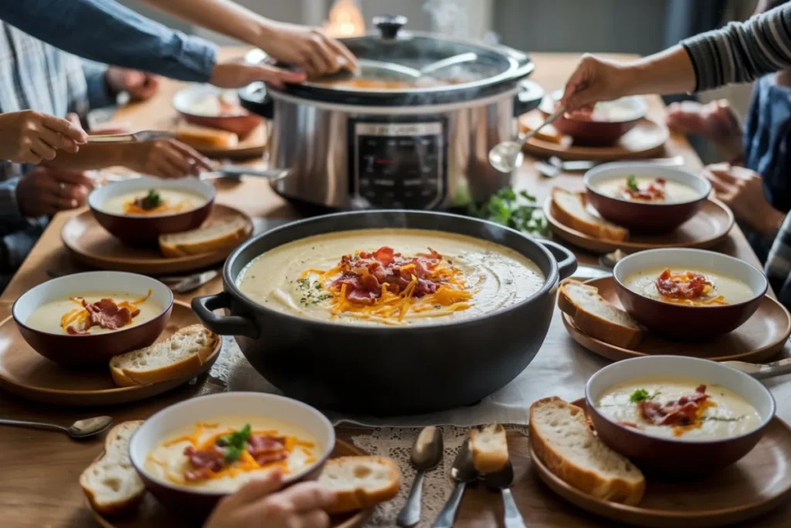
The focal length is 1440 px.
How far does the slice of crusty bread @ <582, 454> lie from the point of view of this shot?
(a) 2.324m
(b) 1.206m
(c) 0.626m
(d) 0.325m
b
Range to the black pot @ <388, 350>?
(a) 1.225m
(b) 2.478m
a
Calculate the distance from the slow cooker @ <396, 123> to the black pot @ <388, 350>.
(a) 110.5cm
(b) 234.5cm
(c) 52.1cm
c
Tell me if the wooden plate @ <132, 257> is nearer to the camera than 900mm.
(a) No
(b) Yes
a
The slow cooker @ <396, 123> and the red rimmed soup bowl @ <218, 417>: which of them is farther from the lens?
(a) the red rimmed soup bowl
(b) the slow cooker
b
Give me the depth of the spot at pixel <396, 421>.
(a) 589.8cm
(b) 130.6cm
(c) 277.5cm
b
